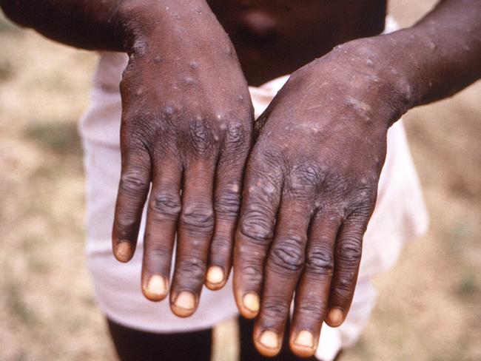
(1) Give the depth of the white garment relative to the camera. A rough figure will do. Tell me briefly.
Solution: Somewhere near 26 inches.
